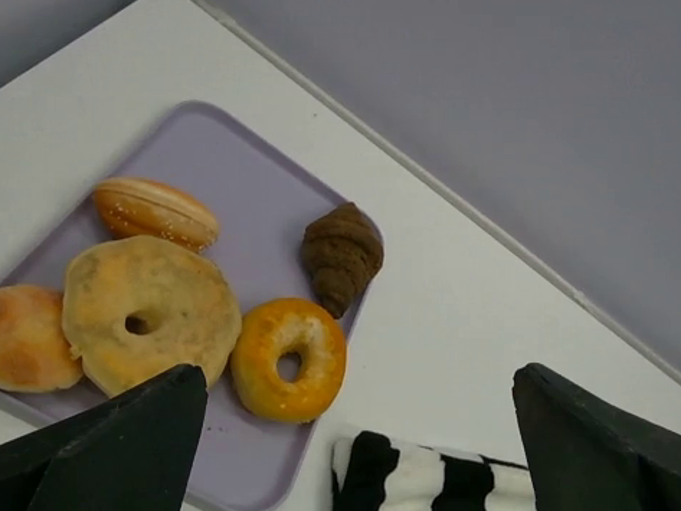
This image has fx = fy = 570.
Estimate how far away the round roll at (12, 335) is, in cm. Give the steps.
Actual span ≈ 6.0 cm
Edges: (0, 288), (28, 392)
Span in the image = sqrt((28 - 0)^2 + (392 - 288)^2) = 108 px
Depth = focal length * actual span / span in the image = 570 * 6.0 / 108 = 31.7 cm
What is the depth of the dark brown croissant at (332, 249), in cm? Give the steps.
Actual span ≈ 7.0 cm
Edges: (308, 225), (367, 284)
Span in the image = sqrt((367 - 308)^2 + (284 - 225)^2) = 83 px
Depth = focal length * actual span / span in the image = 570 * 7.0 / 83 = 48.1 cm
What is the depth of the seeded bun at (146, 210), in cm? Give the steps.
Actual span ≈ 8.0 cm
Edges: (94, 202), (217, 223)
Span in the image = sqrt((217 - 94)^2 + (223 - 202)^2) = 125 px
Depth = focal length * actual span / span in the image = 570 * 8.0 / 125 = 36.5 cm
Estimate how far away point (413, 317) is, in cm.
53.4
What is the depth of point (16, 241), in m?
0.357
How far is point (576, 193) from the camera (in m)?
0.647
